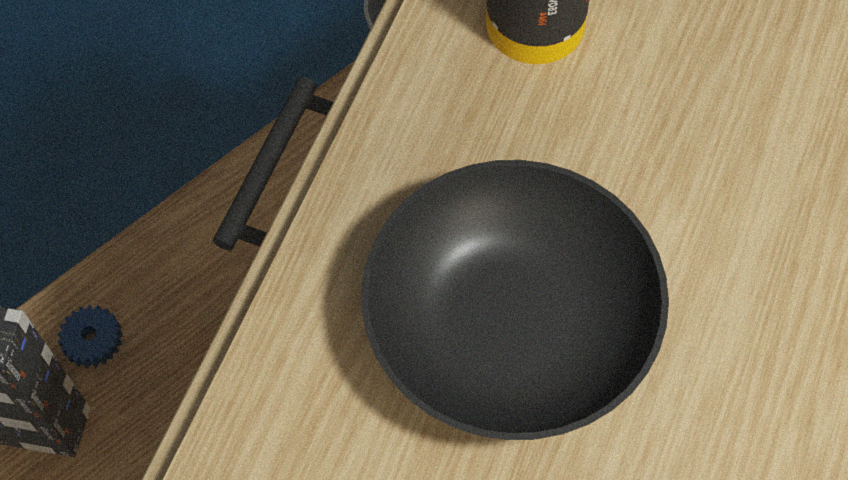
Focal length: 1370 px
Looking at this photo, what's the depth of the bowl at column 514, row 299? A rough figure will do. Spell it out.
Sixty centimetres.
Looking at this photo, what's the depth of the gear at column 86, row 326? A rough figure will do. Spell it out.
Ninety-nine centimetres.
Looking at this photo, what's the depth of the surface at column 13, row 386? A rough figure will do. Spell it out.
Eighty-three centimetres.
Looking at this photo, what's the depth of the surface at column 34, row 316? A rough figure will do. Spell it out.
One hundred one centimetres.
Looking at this photo, what's the depth of the surface at column 2, row 401? A rough figure will do. Spell it out.
Eighty-seven centimetres.
Looking at this photo, what's the depth of the surface at column 408, row 166? A rough figure will do. Spell it out.
Sixty-four centimetres.
How far does the surface at column 117, row 189 lie from the point of view of this shot? A rough figure will do. Spell it out.
One hundred eighty-four centimetres.
what is distance of the surface at column 825, row 128 to the camera
A rough figure will do. Spell it out.
Sixty-four centimetres.
